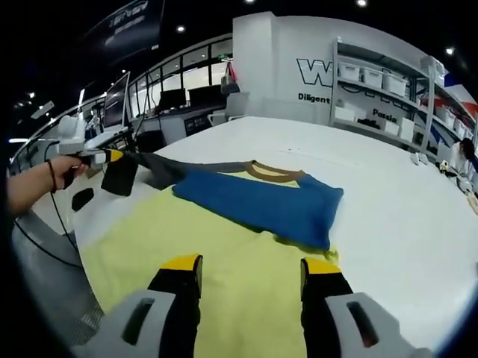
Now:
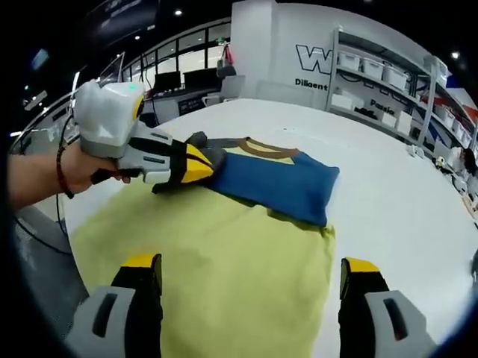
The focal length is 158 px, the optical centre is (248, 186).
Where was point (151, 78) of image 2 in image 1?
[156, 95]
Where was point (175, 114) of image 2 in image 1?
[181, 133]
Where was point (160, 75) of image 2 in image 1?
[165, 92]
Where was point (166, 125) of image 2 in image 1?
[173, 147]
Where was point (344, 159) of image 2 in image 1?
[349, 178]
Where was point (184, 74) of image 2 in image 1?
[189, 91]
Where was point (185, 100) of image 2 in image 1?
[191, 118]
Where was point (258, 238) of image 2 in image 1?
[265, 262]
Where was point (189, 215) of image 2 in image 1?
[200, 241]
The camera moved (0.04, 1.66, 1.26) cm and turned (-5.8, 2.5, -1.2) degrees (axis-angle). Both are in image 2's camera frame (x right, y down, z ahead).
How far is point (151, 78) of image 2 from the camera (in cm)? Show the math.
Match in image 1: (156, 95)
Lens distortion: too large to triangulate
Depth ~ 339.6 cm
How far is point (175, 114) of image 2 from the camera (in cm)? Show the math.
Match in image 1: (181, 133)
Lens distortion: too large to triangulate
Depth ~ 185.2 cm
